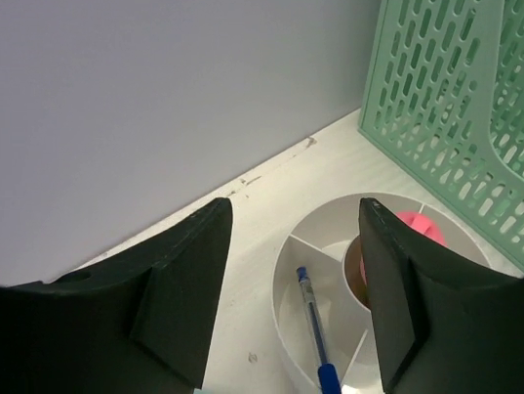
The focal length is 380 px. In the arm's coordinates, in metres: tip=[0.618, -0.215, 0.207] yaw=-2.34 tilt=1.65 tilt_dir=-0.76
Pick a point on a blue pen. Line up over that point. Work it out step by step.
Blue pen: pixel (327, 373)
Where the gripper would land: (297, 333)
Gap right in the image ≈ 0.017 m
Gap up in the image ≈ -0.032 m
Image right, in the arm's axes = (cos(yaw), sin(yaw)) = (cos(-2.34), sin(-2.34)) = (-0.696, -0.718)
Image up, in the arm's axes = (-sin(yaw), cos(yaw)) = (0.718, -0.696)
Move = gap right × image right + gap up × image up = 0.017 × (-0.696, -0.718) + (-0.032) × (0.718, -0.696) = (-0.035, 0.010) m
New position = tip + move = (0.618, -0.215) + (-0.035, 0.010) = (0.583, -0.205) m
Length of the move = √((-0.035)² + 0.010²) = 0.036 m
Lined up before the move (within 0.02 m)? 0.036 ≥ 0.02, so no
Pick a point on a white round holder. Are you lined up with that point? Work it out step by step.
White round holder: pixel (324, 261)
Where the gripper would land: (297, 333)
Gap right in the image ≈ 0.018 m
Gap up in the image ≈ 0.035 m
Image right, in the arm's axes = (cos(yaw), sin(yaw)) = (cos(-2.34), sin(-2.34)) = (-0.696, -0.718)
Image up, in the arm's axes = (-sin(yaw), cos(yaw)) = (0.718, -0.696)
Move = gap right × image right + gap up × image up = 0.018 × (-0.696, -0.718) + 0.035 × (0.718, -0.696) = (0.013, -0.037) m
New position = tip + move = (0.618, -0.215) + (0.013, -0.037) = (0.631, -0.252) m
Length of the move = √(0.013² + (-0.037)²) = 0.039 m
Lined up (within 0.02 m)? 0.039 ≥ 0.02, so no
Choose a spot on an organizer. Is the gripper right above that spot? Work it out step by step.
Organizer: pixel (492, 29)
Where the gripper would land: (297, 333)
Gap right in the image ≈ 0.138 m
Gap up in the image ≈ 0.167 m
Image right, in the arm's axes = (cos(yaw), sin(yaw)) = (cos(-2.34), sin(-2.34)) = (-0.696, -0.718)
Image up, in the arm's axes = (-sin(yaw), cos(yaw)) = (0.718, -0.696)
Move = gap right × image right + gap up × image up = 0.138 × (-0.696, -0.718) + 0.167 × (0.718, -0.696) = (0.024, -0.215) m
New position = tip + move = (0.618, -0.215) + (0.024, -0.215) = (0.642, -0.430) m
Length of the move = √(0.024² + (-0.215)²) = 0.216 m
Lined up (within 0.02 m)? 0.216 ≥ 0.02, so no
